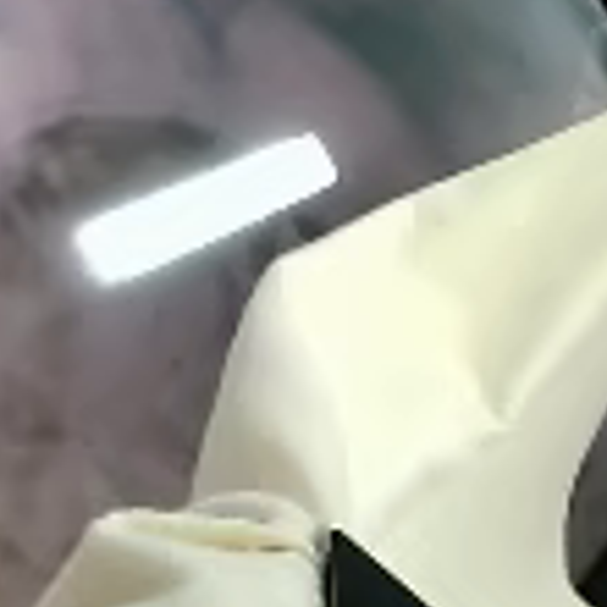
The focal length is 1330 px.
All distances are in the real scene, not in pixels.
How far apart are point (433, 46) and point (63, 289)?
1.482ft

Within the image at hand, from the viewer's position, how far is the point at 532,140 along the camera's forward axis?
1.019 metres

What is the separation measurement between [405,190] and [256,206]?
15.2 cm

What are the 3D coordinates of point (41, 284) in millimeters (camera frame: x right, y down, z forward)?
(-118, -9, 598)

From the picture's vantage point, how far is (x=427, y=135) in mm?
905

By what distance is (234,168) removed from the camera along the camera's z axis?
2.413ft

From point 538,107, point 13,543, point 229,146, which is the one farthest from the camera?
point 538,107

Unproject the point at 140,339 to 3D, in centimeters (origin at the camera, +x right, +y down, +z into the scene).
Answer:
(-7.7, 1.7, 62.8)

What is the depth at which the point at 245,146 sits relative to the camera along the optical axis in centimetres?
75.2

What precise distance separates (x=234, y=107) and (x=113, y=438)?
24.7 cm

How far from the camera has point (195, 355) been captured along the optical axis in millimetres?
652

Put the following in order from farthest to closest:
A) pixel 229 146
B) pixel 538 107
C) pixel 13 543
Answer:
pixel 538 107, pixel 229 146, pixel 13 543

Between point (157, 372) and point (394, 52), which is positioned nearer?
point (157, 372)

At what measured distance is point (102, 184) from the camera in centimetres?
65.4

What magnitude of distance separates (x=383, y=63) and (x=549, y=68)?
0.781ft

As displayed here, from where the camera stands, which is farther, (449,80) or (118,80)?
(449,80)

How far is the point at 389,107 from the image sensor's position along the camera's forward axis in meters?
0.886

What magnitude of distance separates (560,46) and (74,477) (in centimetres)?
70.7

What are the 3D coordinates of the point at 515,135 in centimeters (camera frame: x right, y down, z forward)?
(15.9, -12.6, 100.1)

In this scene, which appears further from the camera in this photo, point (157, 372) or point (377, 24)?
point (377, 24)

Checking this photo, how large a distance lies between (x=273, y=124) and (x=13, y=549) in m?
0.341

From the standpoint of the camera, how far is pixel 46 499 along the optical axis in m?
0.548

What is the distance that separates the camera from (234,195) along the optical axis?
725mm
